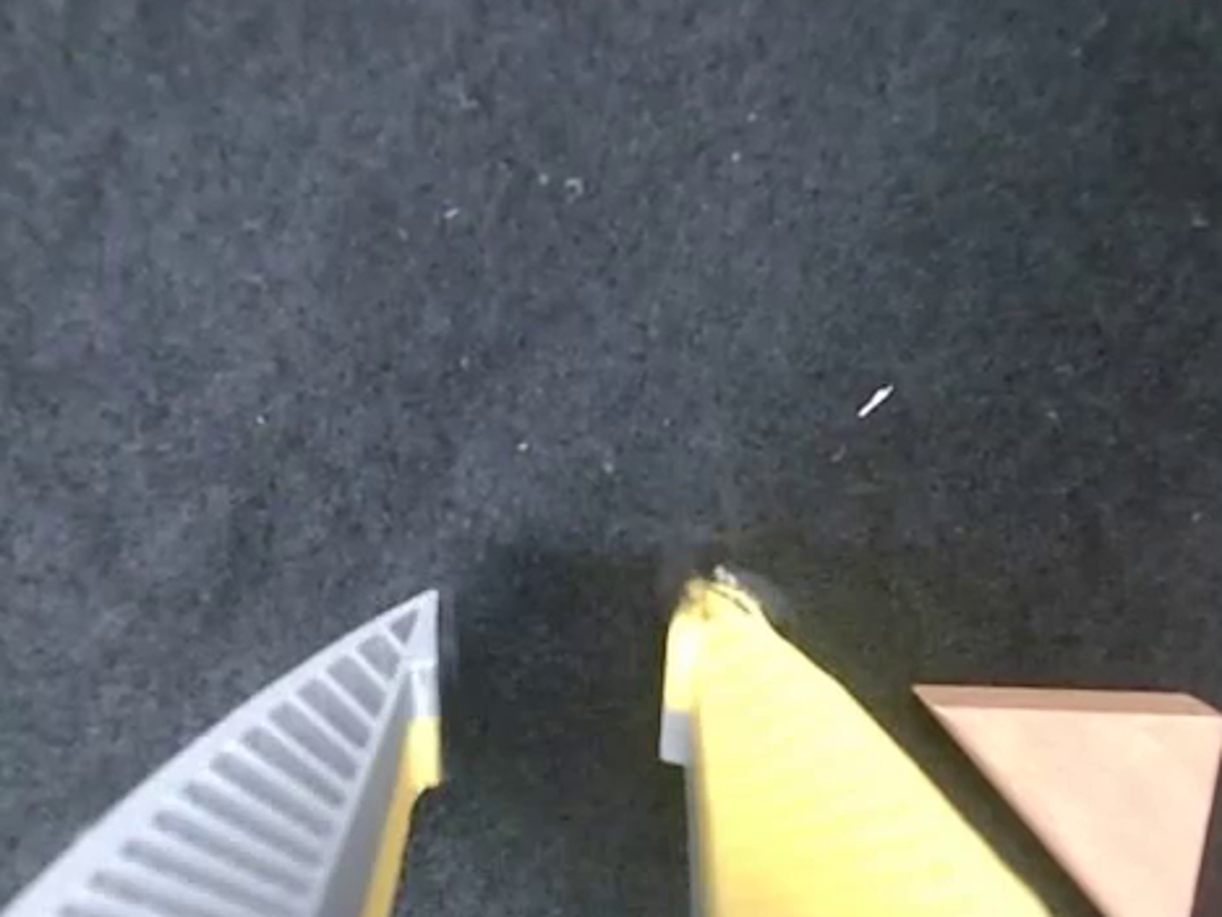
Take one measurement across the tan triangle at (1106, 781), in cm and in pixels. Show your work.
True size ≈ 2.3 cm
Opposite edges: (1041, 838), (1199, 701)
Size in pixels = √((1199 − 1041)² + (838 − 701)²) = 209 px
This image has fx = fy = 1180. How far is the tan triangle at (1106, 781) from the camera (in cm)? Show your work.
Distance = focal length × true size / size in pixels = 1180 × 2.3 / 209 = 13.0 cm
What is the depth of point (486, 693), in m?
0.133
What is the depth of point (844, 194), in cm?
12.5
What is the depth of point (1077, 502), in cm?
13.3
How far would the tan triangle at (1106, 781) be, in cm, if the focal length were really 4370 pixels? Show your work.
Distance = focal length × true size / size in pixels = 4370 × 2.3 / 209 = 48.1 cm
